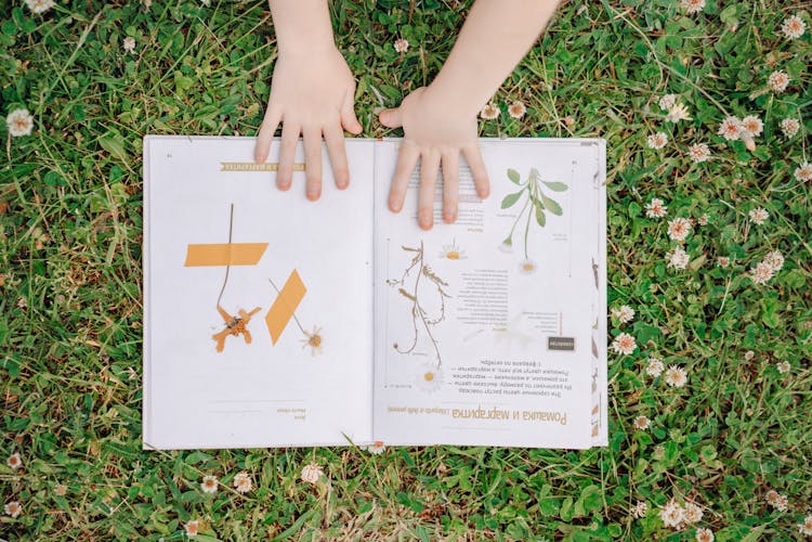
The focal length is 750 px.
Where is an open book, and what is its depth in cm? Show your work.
Position in the image: (374, 301)
Opposite edges: (146, 301), (604, 301)
Span in the image = 604 - 146 = 458 px
Actual span ~ 40.8 cm
Depth = focal length * actual span / span in the image = 750 * 40.8 / 458 = 66.8 cm
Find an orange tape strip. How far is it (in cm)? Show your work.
Position in the image: (224, 254)
Opposite edges: (186, 256), (264, 252)
Span in the image = sqrt((264 - 186)**2 + (256 - 252)**2) = 78 px
Actual span ~ 6.9 cm
Depth = focal length * actual span / span in the image = 750 * 6.9 / 78 = 66.3 cm
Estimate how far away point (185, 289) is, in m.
0.668
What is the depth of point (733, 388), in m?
0.680
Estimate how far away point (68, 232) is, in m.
0.673
